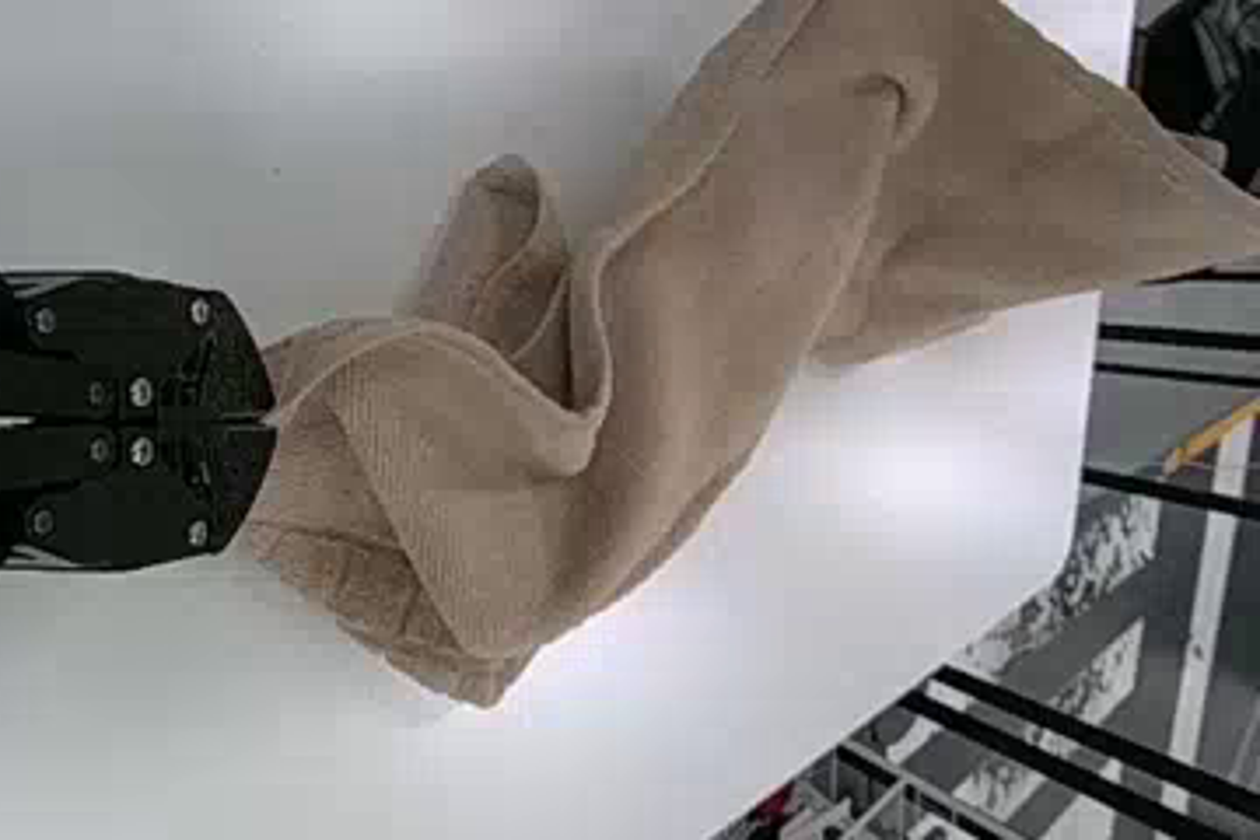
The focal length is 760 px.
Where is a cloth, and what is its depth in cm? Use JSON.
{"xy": [901, 180], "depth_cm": 35.8}
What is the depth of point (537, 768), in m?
0.36
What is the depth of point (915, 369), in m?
0.51
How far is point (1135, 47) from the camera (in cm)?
159.1
